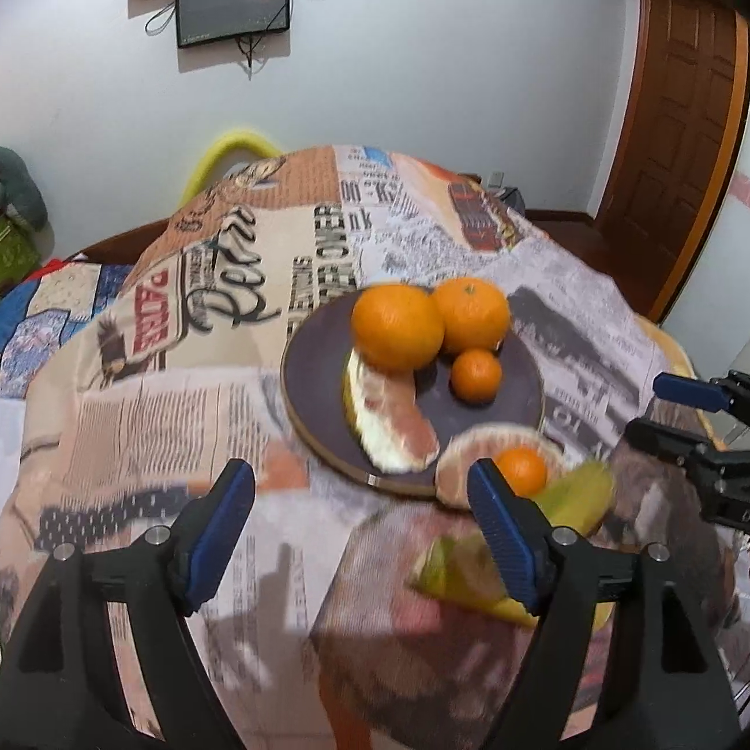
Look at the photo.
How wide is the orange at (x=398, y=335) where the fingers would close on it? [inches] 2.4 in
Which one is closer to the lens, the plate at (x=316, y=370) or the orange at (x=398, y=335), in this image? The orange
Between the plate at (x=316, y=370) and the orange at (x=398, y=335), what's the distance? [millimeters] 67 mm
